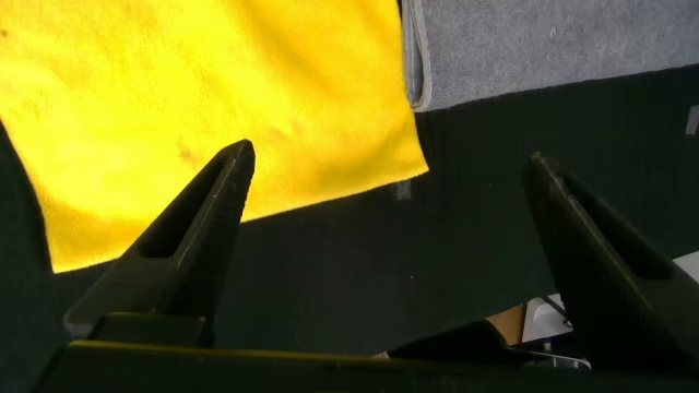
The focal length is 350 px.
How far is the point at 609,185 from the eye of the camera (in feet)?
1.197

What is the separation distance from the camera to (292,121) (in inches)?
10.24

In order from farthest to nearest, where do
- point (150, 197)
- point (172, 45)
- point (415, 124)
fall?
1. point (415, 124)
2. point (150, 197)
3. point (172, 45)

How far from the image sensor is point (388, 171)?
289 mm

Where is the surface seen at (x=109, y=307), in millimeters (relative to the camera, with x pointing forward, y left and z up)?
(68, 45, -22)

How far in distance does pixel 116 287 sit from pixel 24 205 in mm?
246

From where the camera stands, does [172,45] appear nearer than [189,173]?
Yes

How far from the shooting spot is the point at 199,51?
0.231 meters

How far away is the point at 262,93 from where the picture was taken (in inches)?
9.78

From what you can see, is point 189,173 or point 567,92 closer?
point 189,173

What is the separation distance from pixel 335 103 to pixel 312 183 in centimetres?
6.5

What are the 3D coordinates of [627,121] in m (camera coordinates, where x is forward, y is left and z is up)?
(0.345, -0.281, 0.072)

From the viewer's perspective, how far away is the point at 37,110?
221mm

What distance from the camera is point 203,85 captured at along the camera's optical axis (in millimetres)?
238

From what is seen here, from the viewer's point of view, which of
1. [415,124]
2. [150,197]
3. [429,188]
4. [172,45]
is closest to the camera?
[172,45]

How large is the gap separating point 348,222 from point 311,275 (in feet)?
0.194

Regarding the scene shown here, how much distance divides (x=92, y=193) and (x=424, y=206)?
0.260 metres

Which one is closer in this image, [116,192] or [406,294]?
[116,192]

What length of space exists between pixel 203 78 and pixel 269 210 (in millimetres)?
106

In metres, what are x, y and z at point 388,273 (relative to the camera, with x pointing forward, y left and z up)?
(0.334, -0.043, -0.074)

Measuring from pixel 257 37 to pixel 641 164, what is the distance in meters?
0.400

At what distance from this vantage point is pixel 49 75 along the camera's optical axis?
0.709ft

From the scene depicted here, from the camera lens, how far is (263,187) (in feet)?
0.890
